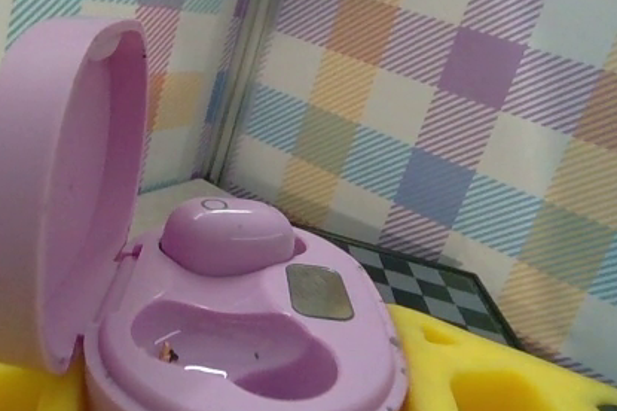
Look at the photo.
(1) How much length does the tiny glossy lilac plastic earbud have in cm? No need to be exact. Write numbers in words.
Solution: Two centimetres
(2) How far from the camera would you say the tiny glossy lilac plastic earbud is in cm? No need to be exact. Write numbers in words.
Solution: Nine centimetres
